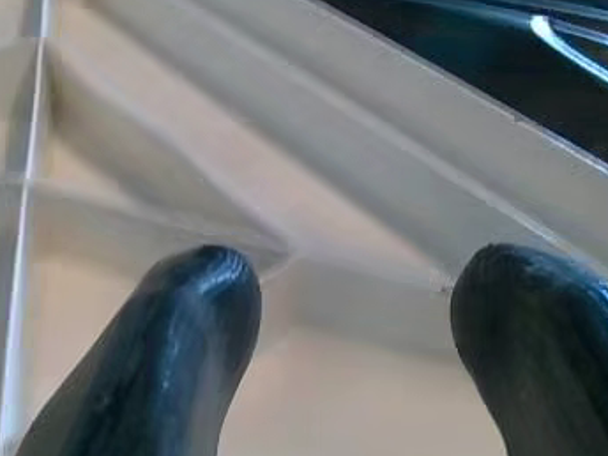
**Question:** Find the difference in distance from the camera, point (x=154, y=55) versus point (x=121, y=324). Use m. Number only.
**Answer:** 0.184

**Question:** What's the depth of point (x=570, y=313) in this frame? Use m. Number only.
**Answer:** 0.074

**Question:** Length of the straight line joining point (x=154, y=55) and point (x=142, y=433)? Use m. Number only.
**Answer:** 0.218

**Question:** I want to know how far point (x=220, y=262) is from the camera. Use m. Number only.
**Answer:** 0.091

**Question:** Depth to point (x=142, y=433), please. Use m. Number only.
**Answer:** 0.062

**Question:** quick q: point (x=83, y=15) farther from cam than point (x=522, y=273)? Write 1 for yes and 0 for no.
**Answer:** 1

